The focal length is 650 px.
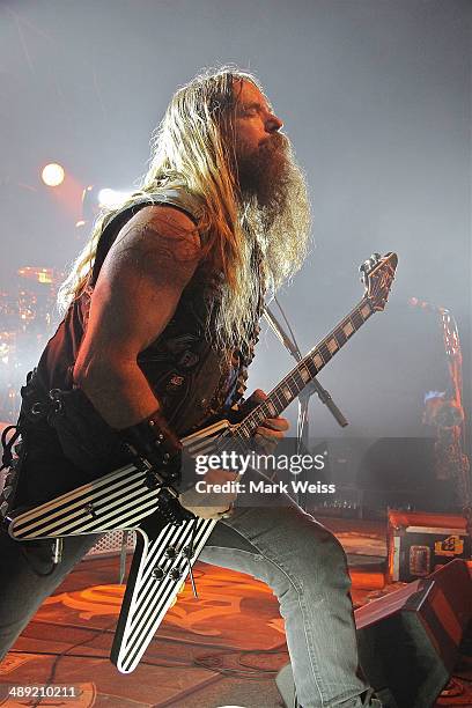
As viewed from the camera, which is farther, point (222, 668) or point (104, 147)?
point (104, 147)

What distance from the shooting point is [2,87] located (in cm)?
282

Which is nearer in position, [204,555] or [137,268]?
[137,268]

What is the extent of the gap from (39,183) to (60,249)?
30 cm

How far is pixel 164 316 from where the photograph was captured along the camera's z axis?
1.19 metres

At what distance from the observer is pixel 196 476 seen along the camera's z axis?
1.25m

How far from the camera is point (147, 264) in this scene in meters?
1.17

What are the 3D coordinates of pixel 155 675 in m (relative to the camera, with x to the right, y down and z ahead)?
(-0.24, 0.94, 1.90)

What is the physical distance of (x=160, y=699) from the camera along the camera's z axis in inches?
68.5

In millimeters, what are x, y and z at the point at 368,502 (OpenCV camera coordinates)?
(645, 724, 3166)

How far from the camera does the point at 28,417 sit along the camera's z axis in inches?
49.0

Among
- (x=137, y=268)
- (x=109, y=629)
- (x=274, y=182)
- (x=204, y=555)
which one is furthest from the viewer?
(x=109, y=629)

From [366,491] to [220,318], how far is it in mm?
1810

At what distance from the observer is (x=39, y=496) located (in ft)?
4.07

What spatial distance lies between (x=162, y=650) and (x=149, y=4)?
7.94ft

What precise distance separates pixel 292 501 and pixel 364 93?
1.78 metres

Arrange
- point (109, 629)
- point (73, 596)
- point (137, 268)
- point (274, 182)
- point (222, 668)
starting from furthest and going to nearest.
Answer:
point (73, 596)
point (109, 629)
point (222, 668)
point (274, 182)
point (137, 268)

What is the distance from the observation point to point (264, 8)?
251 centimetres

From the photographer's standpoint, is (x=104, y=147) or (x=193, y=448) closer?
(x=193, y=448)

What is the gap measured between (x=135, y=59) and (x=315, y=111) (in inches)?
29.8

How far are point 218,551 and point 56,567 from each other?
34 cm

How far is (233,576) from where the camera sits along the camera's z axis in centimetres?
326

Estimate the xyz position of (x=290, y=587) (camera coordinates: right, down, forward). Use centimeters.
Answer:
(11, 45, 127)
